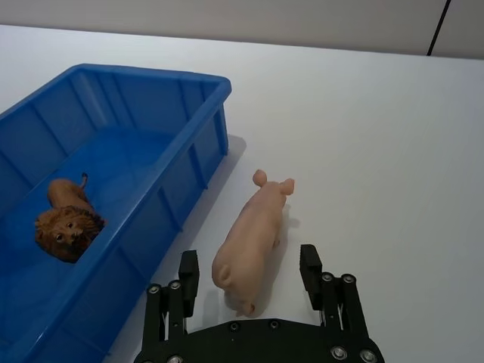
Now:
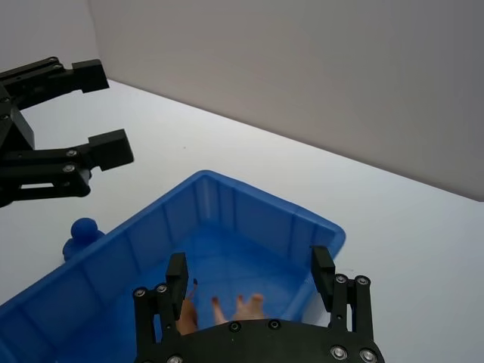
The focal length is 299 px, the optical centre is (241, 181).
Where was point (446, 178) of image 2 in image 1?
[343, 36]
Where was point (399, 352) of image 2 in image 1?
[306, 183]
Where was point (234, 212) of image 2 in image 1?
[125, 104]
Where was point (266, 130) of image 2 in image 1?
[164, 38]
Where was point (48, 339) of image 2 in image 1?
out of view
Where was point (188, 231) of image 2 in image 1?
[83, 138]
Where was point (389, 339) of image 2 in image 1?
[297, 176]
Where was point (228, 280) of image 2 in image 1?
[132, 170]
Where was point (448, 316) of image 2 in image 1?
[349, 145]
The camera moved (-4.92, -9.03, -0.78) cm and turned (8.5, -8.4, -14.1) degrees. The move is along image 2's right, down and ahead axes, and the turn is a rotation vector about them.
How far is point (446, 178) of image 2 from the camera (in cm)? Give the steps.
Match in image 1: (343, 36)
Lens distortion: small
With the camera's turn undone = (343, 36) rotated by (-8.5, 8.4, 14.1) degrees = (416, 113)
Shift in y = 113 − 178 = -65 px
Pixels from centre = 113 − 181 = -68 px
Depth = (focal length × move down − pixels from centre × move ahead) ÷ shift = (299 × (-9.03) − (-68) × (-0.78)) ÷ (-65) = (-2699.97 − 53.04) ÷ (-65) = -2753.01 ÷ (-65) = 42.4 cm
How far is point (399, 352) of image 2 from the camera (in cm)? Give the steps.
Match in image 1: (306, 183)
Lens distortion: small
With the camera's turn undone = (306, 183) rotated by (-8.5, 8.4, 14.1) degrees = (347, 251)
Shift in y = 251 − 352 = -101 px
Pixels from centre = 251 − 181 = 70 px
Depth = (focal length × move down − pixels from centre × move ahead) ÷ shift = (299 × (-9.03) − 70 × (-0.78)) ÷ (-101) = (-2699.97 − (-54.6)) ÷ (-101) = -2645.37 ÷ (-101) = 26.2 cm
